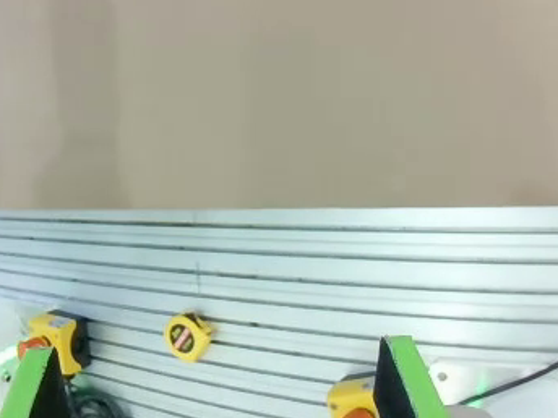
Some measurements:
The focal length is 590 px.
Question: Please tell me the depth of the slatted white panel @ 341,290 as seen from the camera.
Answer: Roughly 64.6 centimetres.

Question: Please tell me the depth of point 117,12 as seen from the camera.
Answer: Roughly 55.0 centimetres.

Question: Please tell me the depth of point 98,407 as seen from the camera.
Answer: Roughly 84.6 centimetres.

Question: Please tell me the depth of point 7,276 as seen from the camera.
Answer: Roughly 92.0 centimetres.

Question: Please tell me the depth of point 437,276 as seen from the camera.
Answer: Roughly 59.2 centimetres.

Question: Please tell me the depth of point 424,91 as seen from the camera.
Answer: Roughly 43.4 centimetres.

